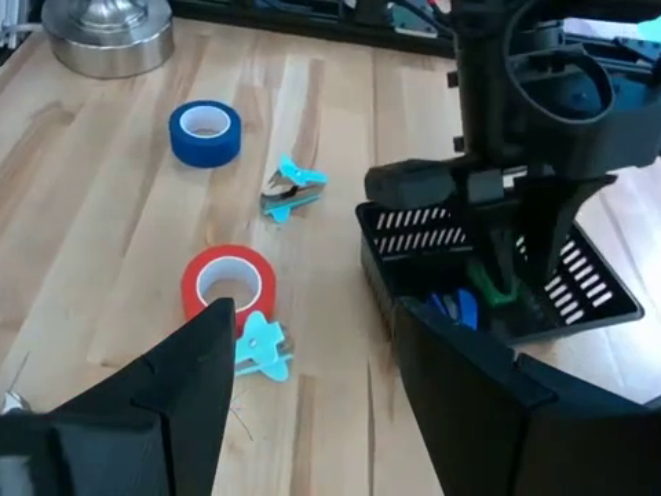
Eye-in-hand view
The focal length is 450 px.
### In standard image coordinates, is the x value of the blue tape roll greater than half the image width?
no

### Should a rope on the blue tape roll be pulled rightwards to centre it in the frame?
yes

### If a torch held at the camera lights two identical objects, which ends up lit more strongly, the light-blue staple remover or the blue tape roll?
the light-blue staple remover

